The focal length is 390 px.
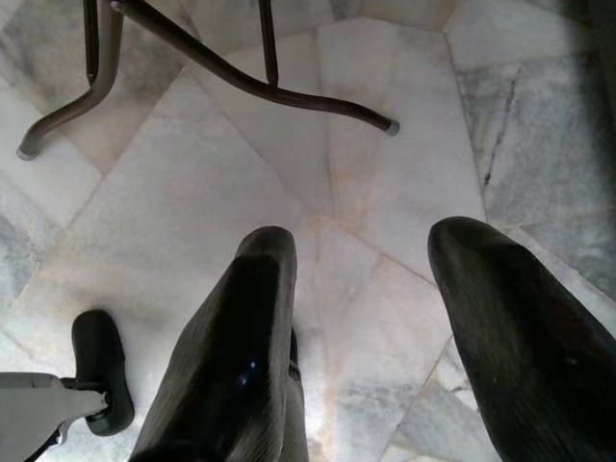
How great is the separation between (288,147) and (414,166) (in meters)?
0.222

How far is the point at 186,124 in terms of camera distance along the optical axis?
668 millimetres

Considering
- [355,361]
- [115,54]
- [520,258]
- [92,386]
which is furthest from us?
[355,361]

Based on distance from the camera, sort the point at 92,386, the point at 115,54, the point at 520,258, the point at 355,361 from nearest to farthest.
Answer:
the point at 520,258 < the point at 115,54 < the point at 92,386 < the point at 355,361

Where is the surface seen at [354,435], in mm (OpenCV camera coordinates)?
(73, 335, 621)

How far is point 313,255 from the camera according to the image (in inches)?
25.58

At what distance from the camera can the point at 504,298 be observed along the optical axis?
0.215 ft

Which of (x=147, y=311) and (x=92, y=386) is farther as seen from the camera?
(x=147, y=311)

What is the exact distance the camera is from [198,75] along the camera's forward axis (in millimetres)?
678

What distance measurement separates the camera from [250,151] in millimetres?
665

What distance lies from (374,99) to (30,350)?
713 mm

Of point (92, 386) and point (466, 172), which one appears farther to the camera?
point (466, 172)

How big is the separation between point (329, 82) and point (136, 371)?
58.5cm

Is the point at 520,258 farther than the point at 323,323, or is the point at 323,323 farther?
the point at 323,323

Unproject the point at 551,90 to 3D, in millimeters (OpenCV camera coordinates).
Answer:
(447, -251, 708)

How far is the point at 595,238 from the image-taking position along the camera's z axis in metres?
0.675

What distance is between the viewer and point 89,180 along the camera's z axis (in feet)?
2.153

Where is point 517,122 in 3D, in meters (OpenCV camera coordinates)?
(0.376, -0.189, 0.697)

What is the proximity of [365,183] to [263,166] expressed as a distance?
177 mm

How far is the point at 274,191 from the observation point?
2.166 feet

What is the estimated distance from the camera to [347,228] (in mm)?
656

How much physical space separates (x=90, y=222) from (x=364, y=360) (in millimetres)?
510

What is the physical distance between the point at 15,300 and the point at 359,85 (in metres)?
0.685
